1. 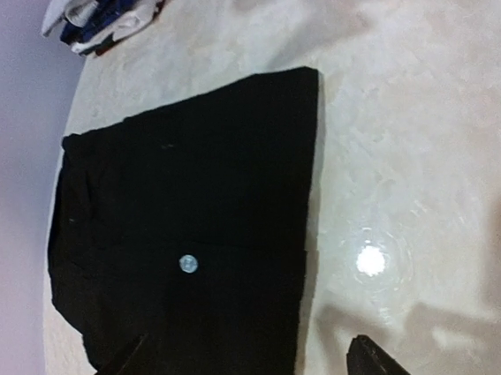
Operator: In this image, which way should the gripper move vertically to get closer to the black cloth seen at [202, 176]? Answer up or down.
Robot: Up.
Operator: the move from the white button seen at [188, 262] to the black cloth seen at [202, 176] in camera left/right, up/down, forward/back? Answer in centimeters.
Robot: Right by 0.7 cm, up by 5.5 cm, forward by 1.5 cm.
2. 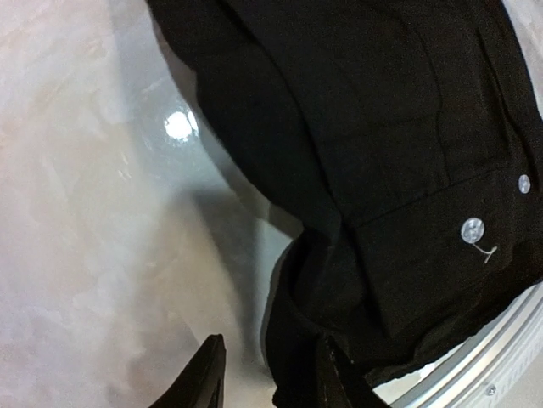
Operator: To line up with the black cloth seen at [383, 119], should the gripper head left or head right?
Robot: Right.
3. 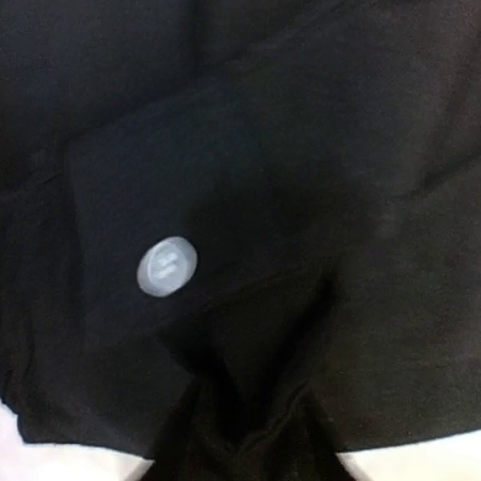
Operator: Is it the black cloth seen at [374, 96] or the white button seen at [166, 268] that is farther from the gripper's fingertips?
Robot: The black cloth.
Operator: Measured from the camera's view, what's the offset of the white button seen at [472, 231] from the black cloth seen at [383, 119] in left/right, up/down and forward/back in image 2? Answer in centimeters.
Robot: Right by 5.0 cm, down by 4.7 cm, forward by 0.7 cm.
